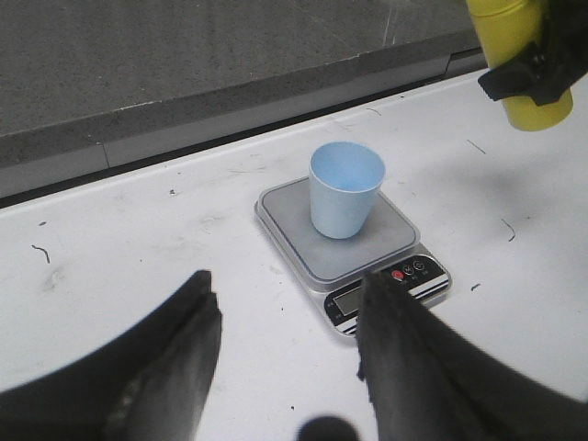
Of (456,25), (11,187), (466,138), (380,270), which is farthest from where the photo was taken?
(456,25)

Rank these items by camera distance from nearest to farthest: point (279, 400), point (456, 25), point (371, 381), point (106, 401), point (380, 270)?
point (106, 401) → point (371, 381) → point (279, 400) → point (380, 270) → point (456, 25)

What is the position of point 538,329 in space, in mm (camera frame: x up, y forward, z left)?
(-128, 451, -242)

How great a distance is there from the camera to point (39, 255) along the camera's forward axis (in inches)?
19.06

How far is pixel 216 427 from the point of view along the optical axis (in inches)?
14.69

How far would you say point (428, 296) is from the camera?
0.46 meters

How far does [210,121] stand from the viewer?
605mm

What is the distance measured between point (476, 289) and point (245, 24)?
19.77 inches

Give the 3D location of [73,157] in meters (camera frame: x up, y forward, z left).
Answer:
(0.050, 0.539, 0.263)

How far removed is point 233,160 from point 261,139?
6.0 centimetres

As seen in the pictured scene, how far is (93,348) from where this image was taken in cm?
41.4

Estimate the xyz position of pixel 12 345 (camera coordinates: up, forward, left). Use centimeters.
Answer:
(-13.2, 41.2, 25.6)

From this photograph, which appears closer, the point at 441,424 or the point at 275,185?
the point at 441,424

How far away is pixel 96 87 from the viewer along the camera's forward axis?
549 mm

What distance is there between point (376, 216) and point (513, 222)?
7.17 inches

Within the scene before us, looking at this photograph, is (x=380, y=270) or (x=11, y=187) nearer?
(x=380, y=270)

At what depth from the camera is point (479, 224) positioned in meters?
0.55

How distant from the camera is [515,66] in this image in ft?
1.33

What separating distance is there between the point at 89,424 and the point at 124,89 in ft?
1.81

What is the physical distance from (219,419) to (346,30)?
0.57 meters

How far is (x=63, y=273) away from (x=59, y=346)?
85 millimetres

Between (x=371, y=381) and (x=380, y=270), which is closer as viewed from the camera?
(x=371, y=381)

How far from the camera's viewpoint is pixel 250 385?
39.9cm
